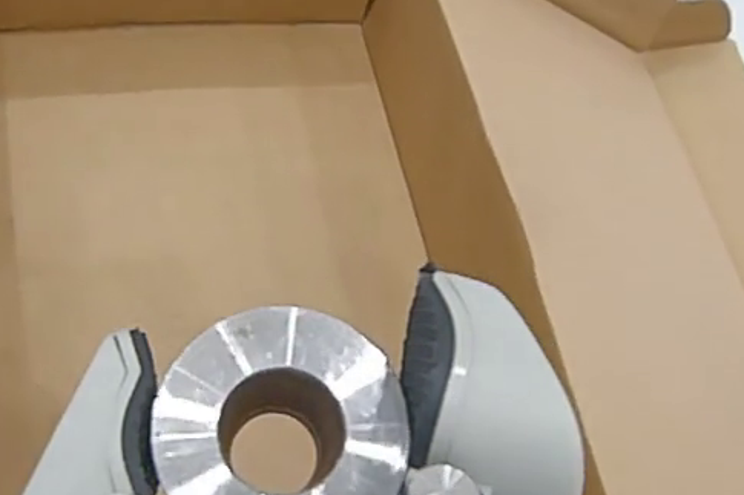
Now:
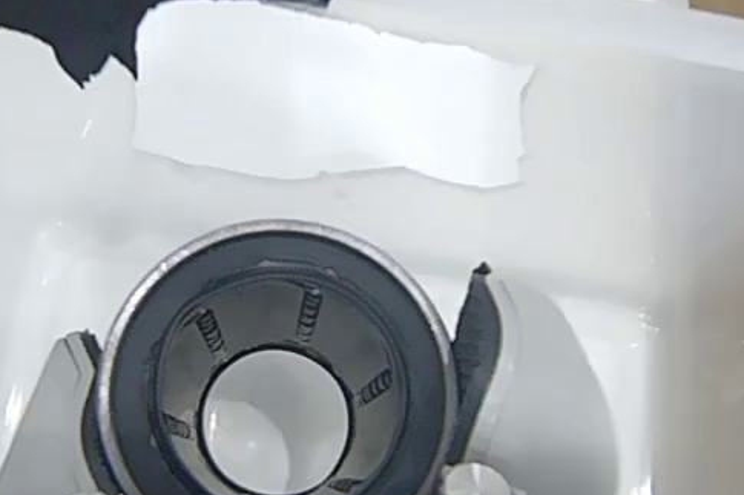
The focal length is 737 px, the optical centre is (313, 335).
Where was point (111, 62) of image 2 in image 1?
out of view
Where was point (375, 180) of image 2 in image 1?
out of view
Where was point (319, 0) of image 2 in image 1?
out of view
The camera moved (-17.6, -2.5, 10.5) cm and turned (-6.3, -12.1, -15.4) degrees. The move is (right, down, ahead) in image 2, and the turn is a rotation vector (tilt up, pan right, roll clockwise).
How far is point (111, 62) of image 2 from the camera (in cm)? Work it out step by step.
Match in image 1: out of view, so can't triangulate
Depth ≈ 12.5 cm
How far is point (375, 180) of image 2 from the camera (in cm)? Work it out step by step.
Match in image 1: out of view, so can't triangulate
Depth ≈ 15.8 cm
